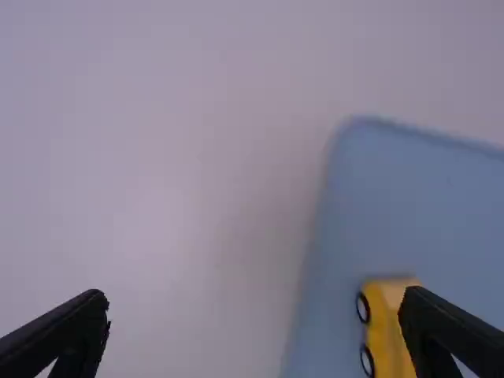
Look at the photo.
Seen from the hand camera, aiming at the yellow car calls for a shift down.
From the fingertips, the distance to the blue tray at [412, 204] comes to 28.1 centimetres.
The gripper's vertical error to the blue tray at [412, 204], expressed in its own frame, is 7.8 centimetres down.
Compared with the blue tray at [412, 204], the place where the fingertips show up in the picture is lower.
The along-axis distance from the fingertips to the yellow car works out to 11.0 centimetres.
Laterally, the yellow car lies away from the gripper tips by 11.7 centimetres right.
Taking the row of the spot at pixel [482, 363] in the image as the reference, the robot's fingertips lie above it.
